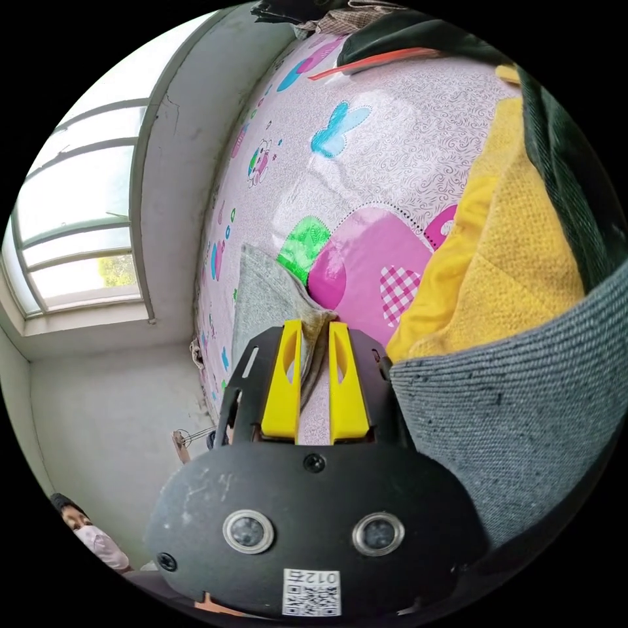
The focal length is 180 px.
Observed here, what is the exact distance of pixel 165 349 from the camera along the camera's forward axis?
2.419m

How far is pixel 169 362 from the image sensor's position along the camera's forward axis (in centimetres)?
236.3

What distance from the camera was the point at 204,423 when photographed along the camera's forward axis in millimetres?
2158

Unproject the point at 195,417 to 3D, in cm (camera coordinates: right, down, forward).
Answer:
(-173.8, 142.2, 215.1)

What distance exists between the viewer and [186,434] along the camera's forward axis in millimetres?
1933

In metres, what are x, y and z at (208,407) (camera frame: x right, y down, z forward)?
(-1.580, 1.299, 2.301)

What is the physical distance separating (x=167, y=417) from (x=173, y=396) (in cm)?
34.1

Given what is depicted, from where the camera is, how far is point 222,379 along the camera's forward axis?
1101 mm

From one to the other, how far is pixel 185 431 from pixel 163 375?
93.0cm

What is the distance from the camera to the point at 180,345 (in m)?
2.597

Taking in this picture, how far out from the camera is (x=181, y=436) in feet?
4.718

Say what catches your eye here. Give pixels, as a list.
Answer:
- sheet (392, 131)
- sweatpants (261, 294)
- yellow garment (517, 261)

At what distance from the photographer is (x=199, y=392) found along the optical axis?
2384 millimetres
